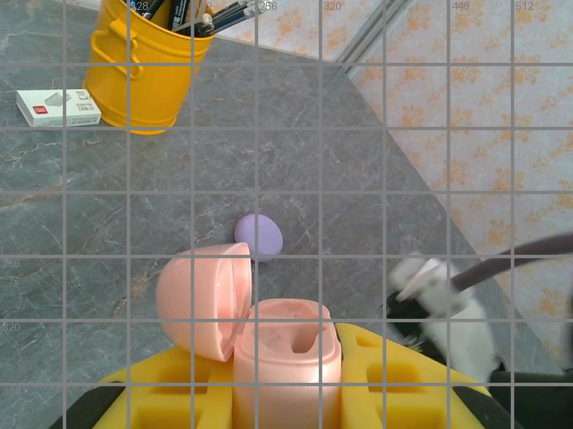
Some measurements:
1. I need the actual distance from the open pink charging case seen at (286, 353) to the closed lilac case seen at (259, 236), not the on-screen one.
0.270 meters
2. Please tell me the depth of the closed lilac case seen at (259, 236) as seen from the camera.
0.332 meters
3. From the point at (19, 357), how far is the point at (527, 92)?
0.734 meters
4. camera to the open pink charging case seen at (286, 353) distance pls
0.063 meters
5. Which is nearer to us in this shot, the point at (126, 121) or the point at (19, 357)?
the point at (19, 357)
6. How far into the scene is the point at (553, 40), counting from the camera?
0.546 meters
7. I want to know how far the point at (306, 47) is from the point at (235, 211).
0.492 meters
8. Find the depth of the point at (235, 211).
0.360 meters
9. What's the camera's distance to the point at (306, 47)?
0.707 meters
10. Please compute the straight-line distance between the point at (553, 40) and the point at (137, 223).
0.663 meters
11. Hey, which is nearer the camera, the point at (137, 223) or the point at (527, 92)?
the point at (137, 223)
